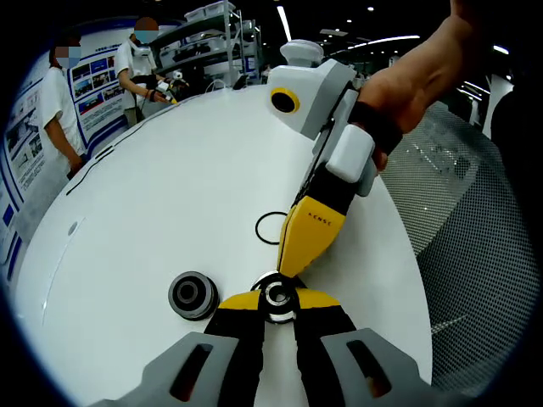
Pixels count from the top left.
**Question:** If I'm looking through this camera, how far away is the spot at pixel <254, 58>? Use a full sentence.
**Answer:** The spot at pixel <254, 58> lies at roughly 245.1 cm from the camera.

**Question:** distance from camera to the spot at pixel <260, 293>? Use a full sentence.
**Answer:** From where the picture was taken, the spot at pixel <260, 293> is about 11.1 cm away.

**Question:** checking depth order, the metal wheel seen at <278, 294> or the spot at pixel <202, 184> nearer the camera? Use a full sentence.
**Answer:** Of the metal wheel seen at <278, 294> and the spot at pixel <202, 184>, the camera is closer to the metal wheel seen at <278, 294>.

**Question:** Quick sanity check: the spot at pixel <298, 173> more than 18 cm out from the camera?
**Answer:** yes

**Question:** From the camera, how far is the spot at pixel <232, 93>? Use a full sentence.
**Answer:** The depth at the spot at pixel <232, 93> is 96.0 cm.

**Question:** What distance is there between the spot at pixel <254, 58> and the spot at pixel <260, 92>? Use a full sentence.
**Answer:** In the real scene, the spot at pixel <254, 58> and the spot at pixel <260, 92> are separated by 265.9 cm, point to point.

